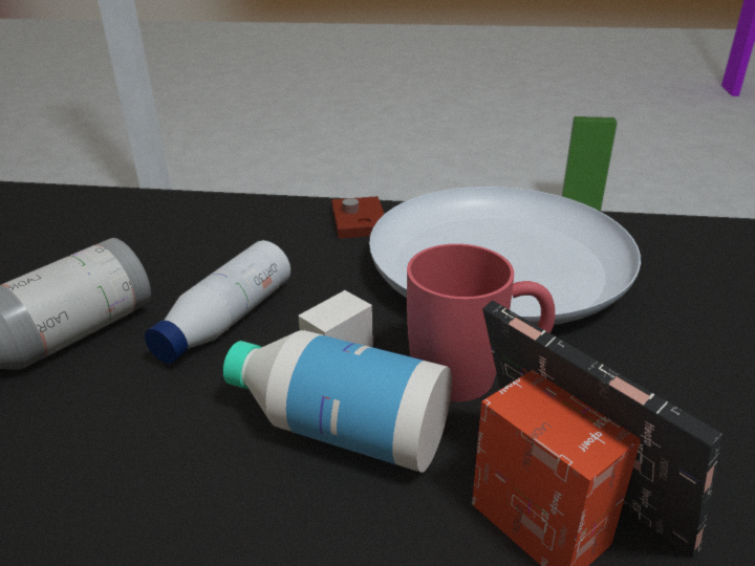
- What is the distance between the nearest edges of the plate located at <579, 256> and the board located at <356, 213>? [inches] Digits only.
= 0.5
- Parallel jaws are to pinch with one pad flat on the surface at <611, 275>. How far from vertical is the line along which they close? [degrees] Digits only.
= 29
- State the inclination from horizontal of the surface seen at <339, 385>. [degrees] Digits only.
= 38
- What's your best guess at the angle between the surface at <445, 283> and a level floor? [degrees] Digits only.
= 88
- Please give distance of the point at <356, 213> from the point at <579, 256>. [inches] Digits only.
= 9.0
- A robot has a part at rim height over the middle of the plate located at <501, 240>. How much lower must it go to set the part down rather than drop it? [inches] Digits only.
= 1.0
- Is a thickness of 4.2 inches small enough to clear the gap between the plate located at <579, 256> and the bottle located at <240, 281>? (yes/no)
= No
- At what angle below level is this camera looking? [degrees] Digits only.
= 32
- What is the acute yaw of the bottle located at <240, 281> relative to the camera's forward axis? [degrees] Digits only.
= 29
